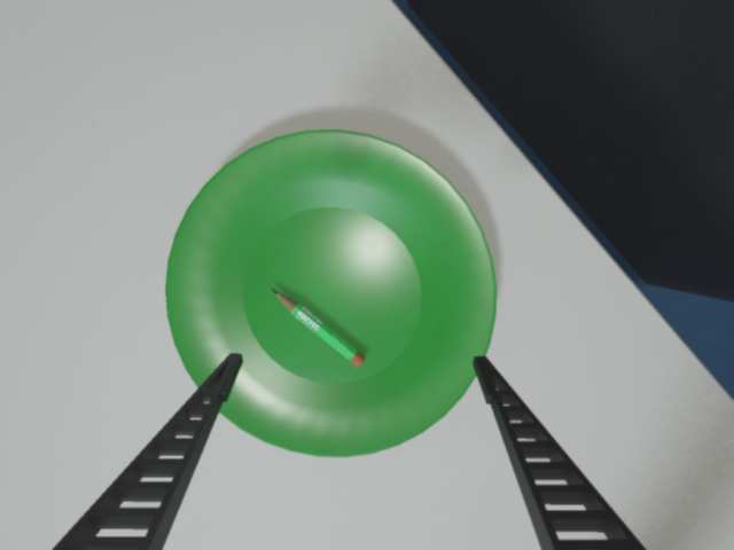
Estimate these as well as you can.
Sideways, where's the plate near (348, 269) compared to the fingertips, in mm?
Left: 10 mm

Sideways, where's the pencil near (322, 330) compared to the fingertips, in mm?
Left: 29 mm

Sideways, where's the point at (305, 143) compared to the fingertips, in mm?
Left: 38 mm

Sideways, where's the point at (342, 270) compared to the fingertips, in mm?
Left: 15 mm

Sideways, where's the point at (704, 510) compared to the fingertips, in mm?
Right: 274 mm

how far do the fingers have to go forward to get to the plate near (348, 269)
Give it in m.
0.12 m

